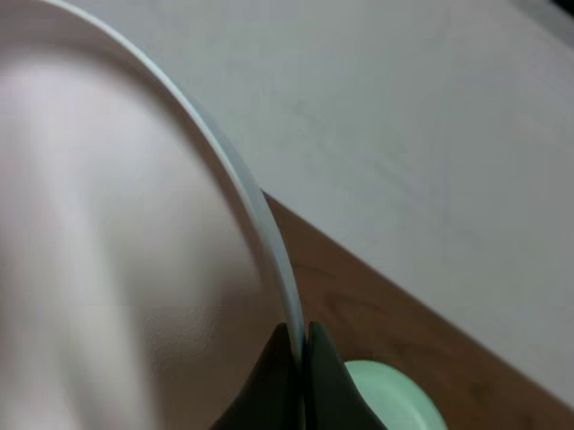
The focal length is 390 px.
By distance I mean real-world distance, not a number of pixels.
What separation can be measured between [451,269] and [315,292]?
0.203 meters

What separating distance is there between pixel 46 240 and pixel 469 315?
0.591 metres

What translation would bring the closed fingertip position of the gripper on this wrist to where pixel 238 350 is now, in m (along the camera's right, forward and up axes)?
(-0.015, 0.013, -0.003)

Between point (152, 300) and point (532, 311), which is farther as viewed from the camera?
point (532, 311)

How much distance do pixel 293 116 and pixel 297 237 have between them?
16.9 centimetres

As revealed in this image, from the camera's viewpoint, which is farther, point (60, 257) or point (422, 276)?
point (422, 276)

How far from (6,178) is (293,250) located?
1.381 feet

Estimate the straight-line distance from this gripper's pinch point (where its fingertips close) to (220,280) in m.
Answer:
0.028

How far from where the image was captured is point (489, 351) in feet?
1.990

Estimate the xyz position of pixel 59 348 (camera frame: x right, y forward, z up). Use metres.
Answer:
(-0.081, 0.138, -0.047)

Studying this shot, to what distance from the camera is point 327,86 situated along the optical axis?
470 mm

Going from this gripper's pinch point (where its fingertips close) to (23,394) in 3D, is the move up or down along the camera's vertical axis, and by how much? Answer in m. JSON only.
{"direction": "down", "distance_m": 0.031}

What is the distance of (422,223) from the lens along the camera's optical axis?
525mm

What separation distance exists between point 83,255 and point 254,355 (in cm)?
6.9

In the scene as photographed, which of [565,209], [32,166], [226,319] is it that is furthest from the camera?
[565,209]

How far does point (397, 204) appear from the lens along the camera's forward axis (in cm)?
52.2

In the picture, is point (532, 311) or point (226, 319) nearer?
point (226, 319)

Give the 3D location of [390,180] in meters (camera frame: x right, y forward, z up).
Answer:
(0.136, 0.507, 0.045)

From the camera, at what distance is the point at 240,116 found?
52.6cm

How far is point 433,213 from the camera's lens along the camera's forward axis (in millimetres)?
512

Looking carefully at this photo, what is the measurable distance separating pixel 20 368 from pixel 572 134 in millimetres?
515

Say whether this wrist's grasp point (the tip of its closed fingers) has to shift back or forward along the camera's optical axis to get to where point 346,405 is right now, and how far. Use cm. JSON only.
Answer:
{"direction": "back", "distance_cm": 3.7}

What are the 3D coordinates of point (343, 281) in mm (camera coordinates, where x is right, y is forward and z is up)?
(81, 550, -94)

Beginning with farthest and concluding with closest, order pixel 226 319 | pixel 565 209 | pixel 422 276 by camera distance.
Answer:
pixel 422 276
pixel 565 209
pixel 226 319

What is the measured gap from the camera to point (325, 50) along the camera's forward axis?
0.449 meters

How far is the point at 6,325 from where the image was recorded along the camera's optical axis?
0.144 metres

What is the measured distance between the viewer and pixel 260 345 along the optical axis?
103mm
